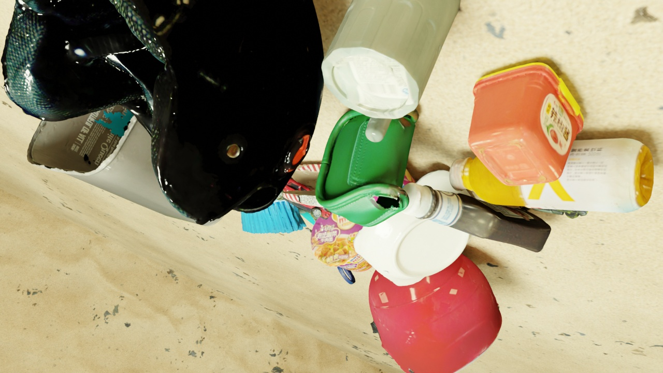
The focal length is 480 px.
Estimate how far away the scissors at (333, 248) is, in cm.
91.2
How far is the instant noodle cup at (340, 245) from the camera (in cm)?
84.3
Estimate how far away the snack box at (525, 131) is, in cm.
42.7
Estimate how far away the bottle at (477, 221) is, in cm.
56.0
